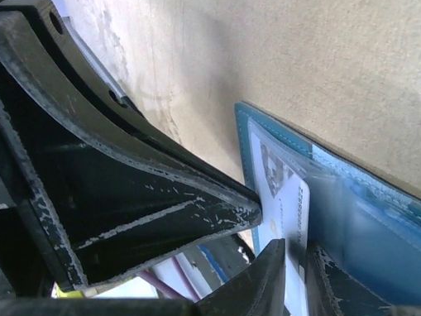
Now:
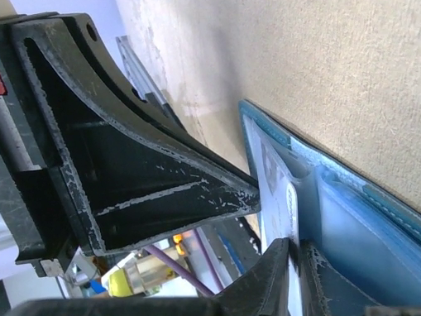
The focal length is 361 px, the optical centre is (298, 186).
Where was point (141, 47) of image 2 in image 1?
[91, 32]
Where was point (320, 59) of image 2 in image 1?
[370, 70]
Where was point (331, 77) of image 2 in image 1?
[384, 91]
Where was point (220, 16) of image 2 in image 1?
[217, 7]
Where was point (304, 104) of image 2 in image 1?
[338, 116]
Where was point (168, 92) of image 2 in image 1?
[128, 84]
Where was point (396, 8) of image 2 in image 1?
out of view
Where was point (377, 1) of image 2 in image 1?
out of view
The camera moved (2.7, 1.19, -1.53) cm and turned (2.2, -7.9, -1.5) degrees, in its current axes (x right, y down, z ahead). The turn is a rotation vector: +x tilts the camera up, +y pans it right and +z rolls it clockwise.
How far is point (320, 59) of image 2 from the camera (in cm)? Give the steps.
Same point in image 1: (370, 70)
Lens distortion: small
With the camera's turn undone = (370, 70) rotated by (-2.2, 7.9, 1.5) degrees = (425, 84)
Shift in x = 425 - 320 = 105 px
Pixels from centre = 425 - 298 = 127 px
Depth = (focal length * move right - pixels from centre * move ahead) / shift = (361 * 2.7 - 127 * (-1.53)) / 105 = (974.7 - (-194.31)) / 105 = 1169.01 / 105 = 11.1 cm
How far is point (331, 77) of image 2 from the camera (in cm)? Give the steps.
Same point in image 1: (384, 91)
Lens distortion: small
With the camera's turn undone = (384, 91) rotated by (-2.2, 7.9, 1.5) degrees = (440, 105)
Shift in x = 440 - 331 = 109 px
Pixels from centre = 440 - 298 = 142 px
Depth = (focal length * move right - pixels from centre * move ahead) / shift = (361 * 2.7 - 142 * (-1.53)) / 109 = (974.7 - (-217.26)) / 109 = 1191.96 / 109 = 10.9 cm
